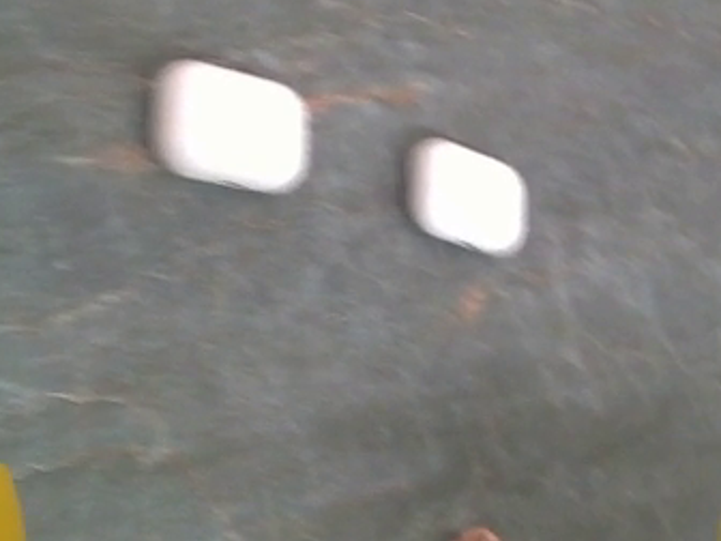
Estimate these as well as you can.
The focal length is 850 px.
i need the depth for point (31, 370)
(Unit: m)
0.265 m.
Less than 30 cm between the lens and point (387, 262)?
No.
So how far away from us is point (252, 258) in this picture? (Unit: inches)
12.6 in.
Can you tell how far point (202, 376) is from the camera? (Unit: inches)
11.7 in.
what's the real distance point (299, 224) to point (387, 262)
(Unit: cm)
4.4 cm.
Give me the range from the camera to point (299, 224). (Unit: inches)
13.2 in.
